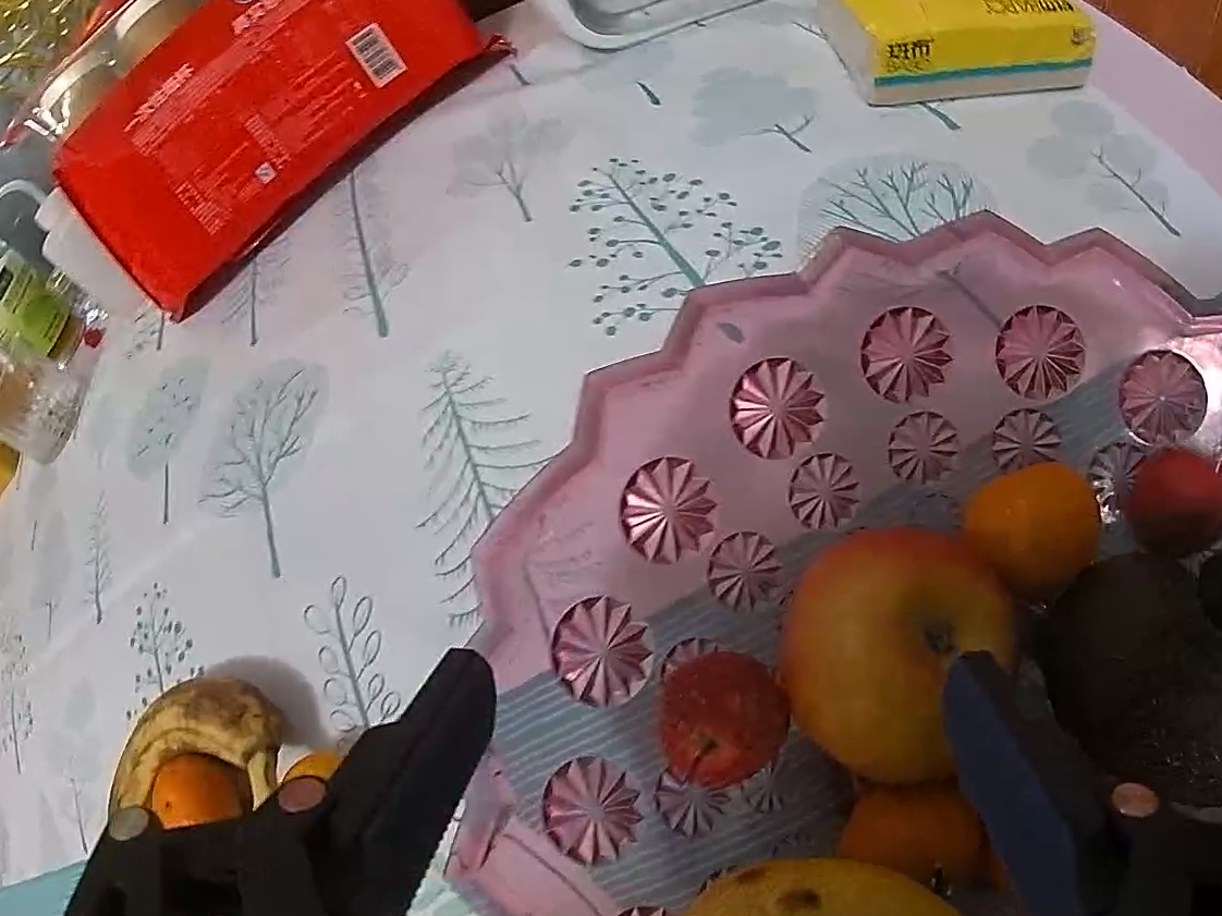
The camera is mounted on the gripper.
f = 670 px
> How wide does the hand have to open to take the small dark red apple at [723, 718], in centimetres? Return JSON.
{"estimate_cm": 3.2}
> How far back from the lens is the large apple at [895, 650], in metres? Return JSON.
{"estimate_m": 0.142}
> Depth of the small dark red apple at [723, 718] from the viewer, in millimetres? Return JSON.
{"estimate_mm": 151}
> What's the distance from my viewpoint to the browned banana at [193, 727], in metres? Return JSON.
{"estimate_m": 0.194}
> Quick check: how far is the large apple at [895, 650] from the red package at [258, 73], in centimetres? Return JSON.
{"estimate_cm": 44.4}
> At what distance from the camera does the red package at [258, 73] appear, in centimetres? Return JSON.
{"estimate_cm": 27.7}
